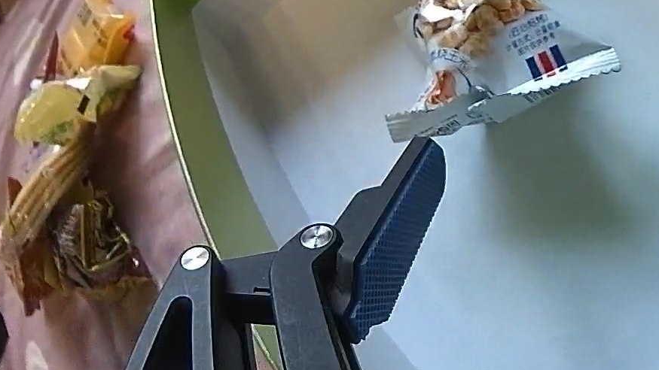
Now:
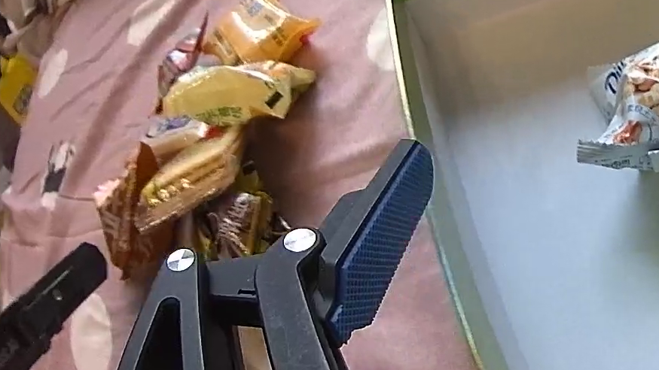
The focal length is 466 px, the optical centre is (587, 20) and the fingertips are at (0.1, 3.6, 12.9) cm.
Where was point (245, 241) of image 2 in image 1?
[80, 253]
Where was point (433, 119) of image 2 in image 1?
[229, 115]
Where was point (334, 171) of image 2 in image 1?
[153, 164]
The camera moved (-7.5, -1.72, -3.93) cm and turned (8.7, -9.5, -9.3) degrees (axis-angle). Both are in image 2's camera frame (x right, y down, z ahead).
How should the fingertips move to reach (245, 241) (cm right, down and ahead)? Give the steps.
Same point in image 1: (80, 253)
Lens distortion: too large to triangulate
Estimated depth: about 15.1 cm
Right of the camera: about -15.6 cm
Down from the camera: about 10.1 cm
Offset = (right, down, depth) - fingertips = (-15.6, 10.1, 15.1) - (0.1, 3.6, 12.9) = (-15.7, 6.5, 2.2) cm
Would the fingertips close on that exact spot? no
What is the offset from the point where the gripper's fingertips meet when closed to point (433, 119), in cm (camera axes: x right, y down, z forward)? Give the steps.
Same point in image 1: (229, 115)
Lens distortion: too large to triangulate
Estimated depth: about 23.1 cm
Right of the camera: about -8.1 cm
Down from the camera: about 5.2 cm
Offset = (right, down, depth) - fingertips = (-8.1, 5.2, 23.1) - (0.1, 3.6, 12.9) = (-8.2, 1.6, 10.2) cm
Would the fingertips close on that exact spot? no
